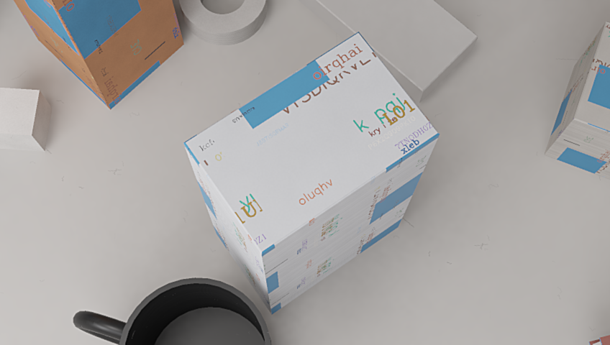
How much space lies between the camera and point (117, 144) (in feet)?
1.892

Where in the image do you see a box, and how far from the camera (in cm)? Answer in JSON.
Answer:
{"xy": [312, 169], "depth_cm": 39.1}

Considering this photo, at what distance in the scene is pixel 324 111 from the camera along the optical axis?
0.399 m

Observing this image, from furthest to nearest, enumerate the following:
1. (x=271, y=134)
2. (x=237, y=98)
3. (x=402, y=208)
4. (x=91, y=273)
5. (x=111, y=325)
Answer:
(x=237, y=98) > (x=91, y=273) > (x=402, y=208) > (x=111, y=325) > (x=271, y=134)

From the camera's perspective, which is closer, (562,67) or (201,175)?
(201,175)

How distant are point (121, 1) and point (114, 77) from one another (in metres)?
0.071

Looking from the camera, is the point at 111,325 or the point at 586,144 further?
the point at 586,144

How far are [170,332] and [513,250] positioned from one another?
8.75 inches

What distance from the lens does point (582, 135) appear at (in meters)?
0.530

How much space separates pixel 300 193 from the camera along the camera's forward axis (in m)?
0.387

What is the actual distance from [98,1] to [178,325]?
200 millimetres

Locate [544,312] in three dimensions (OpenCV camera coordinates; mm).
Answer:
(150, 87, 545)

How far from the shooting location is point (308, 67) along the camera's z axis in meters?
0.406

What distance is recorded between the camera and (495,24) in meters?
0.606

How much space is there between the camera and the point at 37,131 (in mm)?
557

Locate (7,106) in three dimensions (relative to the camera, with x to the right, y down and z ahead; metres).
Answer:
(-0.188, -0.042, 0.551)

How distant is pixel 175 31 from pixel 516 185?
24.5cm

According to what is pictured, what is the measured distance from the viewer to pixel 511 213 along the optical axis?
56.5 cm
